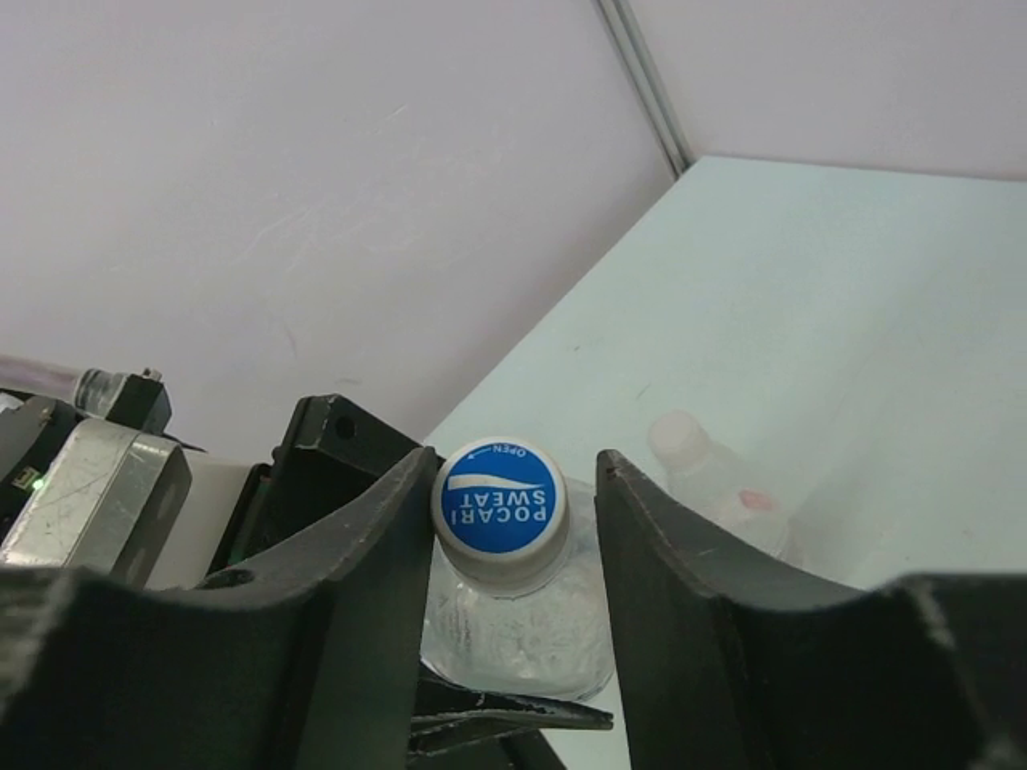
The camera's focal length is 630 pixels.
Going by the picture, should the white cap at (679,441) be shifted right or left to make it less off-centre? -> left
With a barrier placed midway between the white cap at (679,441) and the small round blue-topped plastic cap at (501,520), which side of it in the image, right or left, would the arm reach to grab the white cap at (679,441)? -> right
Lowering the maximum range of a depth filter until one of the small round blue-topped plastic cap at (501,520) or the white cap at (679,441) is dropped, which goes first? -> the white cap
